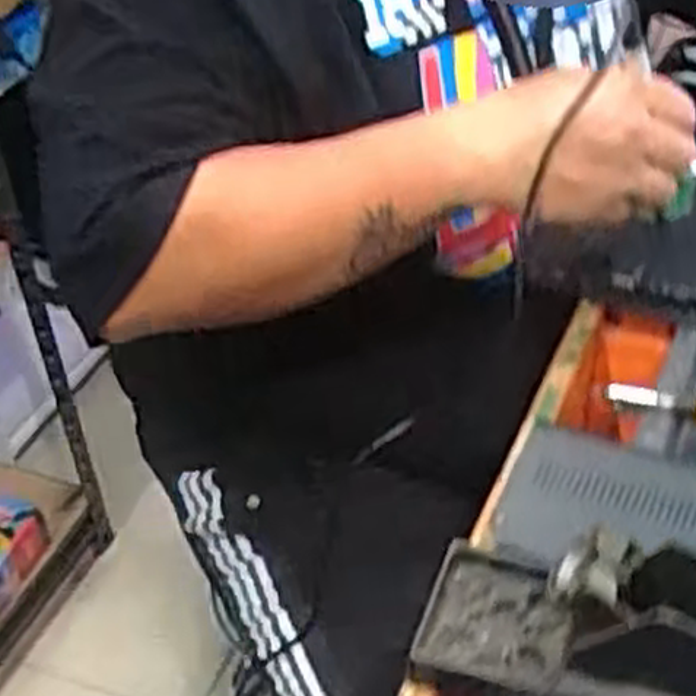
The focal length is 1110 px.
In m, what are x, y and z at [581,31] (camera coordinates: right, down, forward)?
(0.176, -0.235, 0.864)

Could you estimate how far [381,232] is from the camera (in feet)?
2.27

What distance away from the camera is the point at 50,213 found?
0.71 metres

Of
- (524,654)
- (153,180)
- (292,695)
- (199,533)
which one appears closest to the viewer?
(524,654)

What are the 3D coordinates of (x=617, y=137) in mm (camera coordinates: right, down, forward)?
(158, -121, 662)

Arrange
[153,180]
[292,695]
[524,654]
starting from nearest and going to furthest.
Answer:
[524,654], [153,180], [292,695]

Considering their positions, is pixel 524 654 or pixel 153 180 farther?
pixel 153 180

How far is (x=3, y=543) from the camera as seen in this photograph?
56.38 inches

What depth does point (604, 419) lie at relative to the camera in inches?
28.02

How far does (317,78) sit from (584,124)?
191mm

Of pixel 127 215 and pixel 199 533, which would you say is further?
pixel 199 533

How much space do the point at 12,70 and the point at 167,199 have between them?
0.91 metres

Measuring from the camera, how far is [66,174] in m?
0.71

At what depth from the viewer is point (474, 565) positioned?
587 millimetres

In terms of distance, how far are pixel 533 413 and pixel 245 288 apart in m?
0.20

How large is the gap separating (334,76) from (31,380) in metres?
1.41

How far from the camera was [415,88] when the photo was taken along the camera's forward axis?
30.91 inches

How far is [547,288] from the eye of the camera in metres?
0.86

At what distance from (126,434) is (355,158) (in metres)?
1.13

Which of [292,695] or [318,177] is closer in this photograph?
[318,177]

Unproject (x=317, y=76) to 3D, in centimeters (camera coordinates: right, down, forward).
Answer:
(-1.9, -17.4, 75.3)

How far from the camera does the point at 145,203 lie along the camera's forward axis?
680 millimetres

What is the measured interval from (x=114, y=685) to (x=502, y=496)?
980 millimetres
